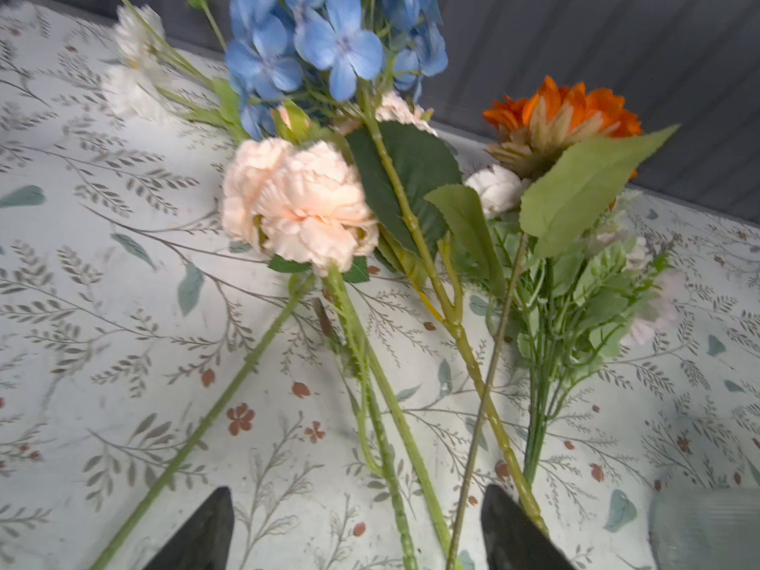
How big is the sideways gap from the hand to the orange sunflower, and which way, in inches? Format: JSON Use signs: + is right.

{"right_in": 4.6}

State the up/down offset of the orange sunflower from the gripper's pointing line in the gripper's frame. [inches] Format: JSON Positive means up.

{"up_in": 3.4}

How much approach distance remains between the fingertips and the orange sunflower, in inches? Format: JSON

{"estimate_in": 7.0}

